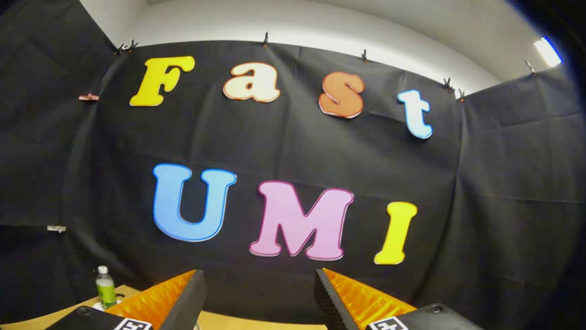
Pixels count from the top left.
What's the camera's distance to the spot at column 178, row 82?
84.1 cm
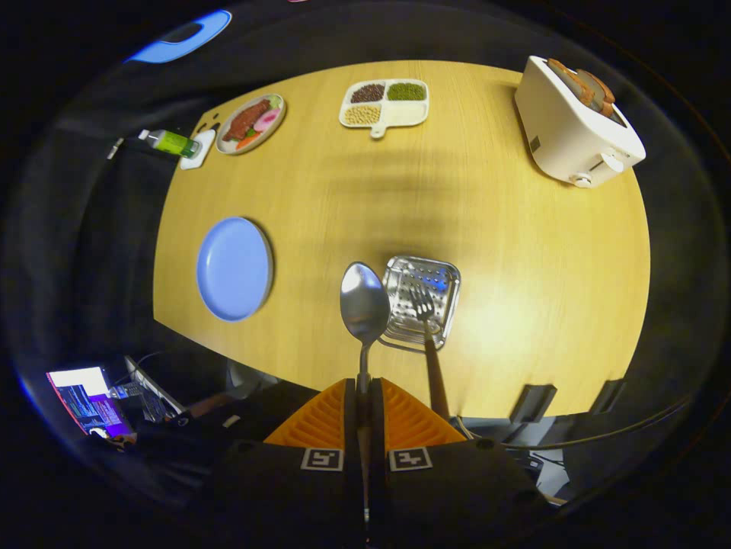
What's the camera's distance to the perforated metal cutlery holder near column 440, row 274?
29.9 cm
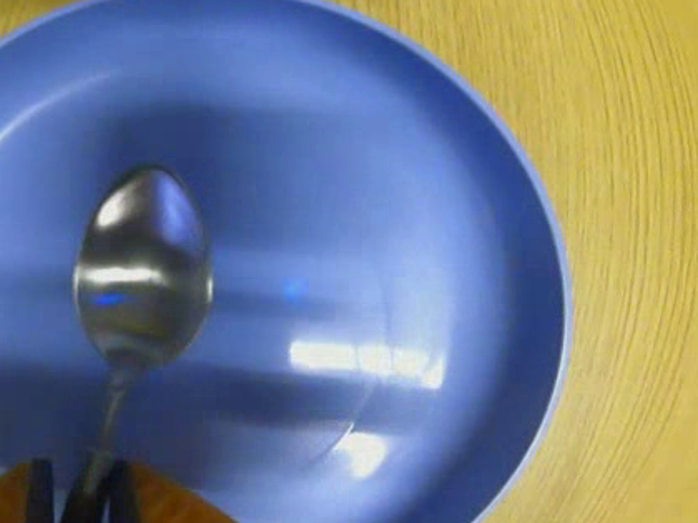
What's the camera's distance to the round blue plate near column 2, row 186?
14.1 cm
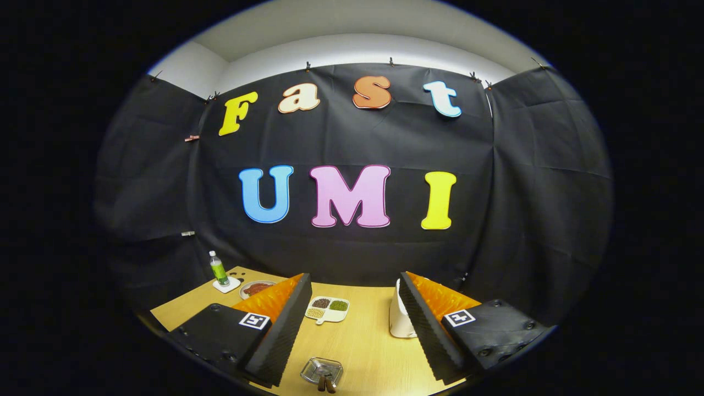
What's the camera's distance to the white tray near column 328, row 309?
55.2 cm
